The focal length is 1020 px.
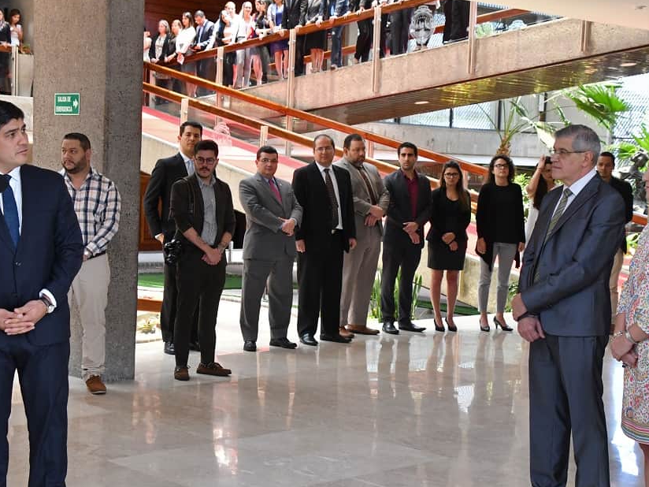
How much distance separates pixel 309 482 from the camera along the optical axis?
502 centimetres

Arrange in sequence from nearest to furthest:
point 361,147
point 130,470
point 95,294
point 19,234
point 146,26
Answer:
point 19,234
point 130,470
point 95,294
point 361,147
point 146,26

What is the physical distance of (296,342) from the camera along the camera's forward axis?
9313 mm

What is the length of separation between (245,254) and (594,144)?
15.8 feet

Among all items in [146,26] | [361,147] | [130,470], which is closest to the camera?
[130,470]

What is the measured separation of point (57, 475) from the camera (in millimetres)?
4050

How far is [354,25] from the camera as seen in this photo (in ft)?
53.9

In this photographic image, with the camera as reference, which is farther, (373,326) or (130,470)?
(373,326)

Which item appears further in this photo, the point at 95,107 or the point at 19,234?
the point at 95,107

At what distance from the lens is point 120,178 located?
7.27m

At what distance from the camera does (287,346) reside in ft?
29.3

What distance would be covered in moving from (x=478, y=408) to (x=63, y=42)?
12.7 ft

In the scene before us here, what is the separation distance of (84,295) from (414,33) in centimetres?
965

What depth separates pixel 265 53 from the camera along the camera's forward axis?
17.3 meters

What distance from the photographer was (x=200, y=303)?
750cm

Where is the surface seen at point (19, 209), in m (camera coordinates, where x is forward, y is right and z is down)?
(3.99, -1.18, -0.13)

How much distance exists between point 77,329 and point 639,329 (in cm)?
459

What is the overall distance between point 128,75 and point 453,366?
344cm

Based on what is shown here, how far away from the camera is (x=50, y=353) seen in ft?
13.2

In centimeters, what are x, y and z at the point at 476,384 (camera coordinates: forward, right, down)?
(763, 114, 106)

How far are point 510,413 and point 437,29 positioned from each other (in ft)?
30.5

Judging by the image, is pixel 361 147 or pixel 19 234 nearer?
pixel 19 234

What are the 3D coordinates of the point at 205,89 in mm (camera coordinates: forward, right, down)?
(14841, -1715, -2214)
